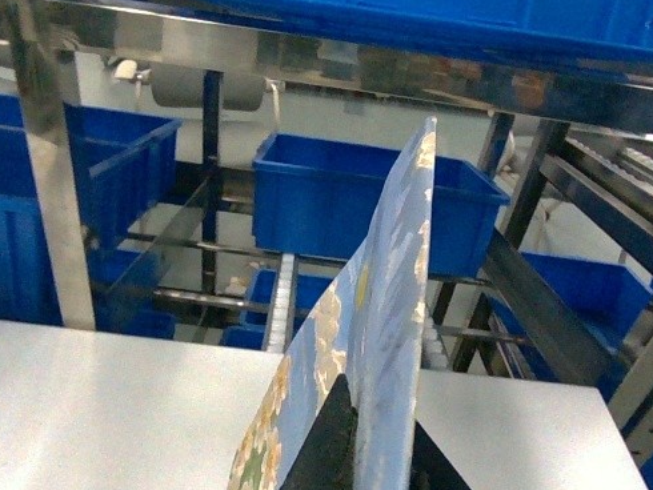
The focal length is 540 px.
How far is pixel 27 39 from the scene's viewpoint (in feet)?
1.37

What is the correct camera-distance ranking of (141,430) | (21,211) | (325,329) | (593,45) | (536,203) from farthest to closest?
(536,203), (21,211), (141,430), (593,45), (325,329)

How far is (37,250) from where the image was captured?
0.62m

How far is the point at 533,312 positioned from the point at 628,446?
264 mm

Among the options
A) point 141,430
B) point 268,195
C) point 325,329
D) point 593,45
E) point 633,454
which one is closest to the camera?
point 325,329

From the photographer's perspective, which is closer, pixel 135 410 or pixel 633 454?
pixel 135 410

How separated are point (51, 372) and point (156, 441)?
143 mm

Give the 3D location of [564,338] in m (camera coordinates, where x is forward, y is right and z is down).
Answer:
(0.802, 0.357, 0.142)

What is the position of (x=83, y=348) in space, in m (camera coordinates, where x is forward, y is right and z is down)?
(0.564, -0.264, 0.112)

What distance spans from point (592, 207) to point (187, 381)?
756mm

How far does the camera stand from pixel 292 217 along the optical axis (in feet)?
3.18

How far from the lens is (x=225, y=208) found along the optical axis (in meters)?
1.25

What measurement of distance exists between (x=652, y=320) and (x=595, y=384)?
15.0 centimetres

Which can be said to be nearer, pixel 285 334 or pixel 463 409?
pixel 463 409

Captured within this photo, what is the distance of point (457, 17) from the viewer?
16.28 inches

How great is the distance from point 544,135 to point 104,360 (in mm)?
936

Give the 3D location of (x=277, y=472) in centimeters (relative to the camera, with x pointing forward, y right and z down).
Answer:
(14.5, -1.4, 6.3)

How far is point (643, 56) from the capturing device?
0.43 meters

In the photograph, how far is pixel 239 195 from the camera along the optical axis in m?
1.24

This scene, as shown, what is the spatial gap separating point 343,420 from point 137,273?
746mm

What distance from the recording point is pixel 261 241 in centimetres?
99.0

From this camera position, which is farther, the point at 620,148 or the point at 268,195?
the point at 620,148

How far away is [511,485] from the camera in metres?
0.50
